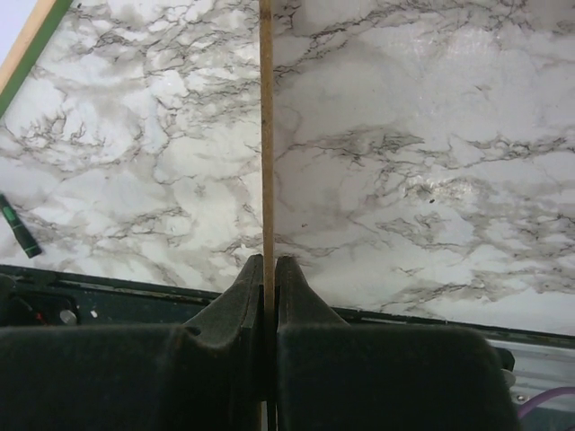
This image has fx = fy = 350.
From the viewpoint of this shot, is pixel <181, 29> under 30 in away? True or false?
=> true
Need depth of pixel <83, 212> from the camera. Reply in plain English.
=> It's 18.5 in away.
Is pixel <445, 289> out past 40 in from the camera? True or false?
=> false
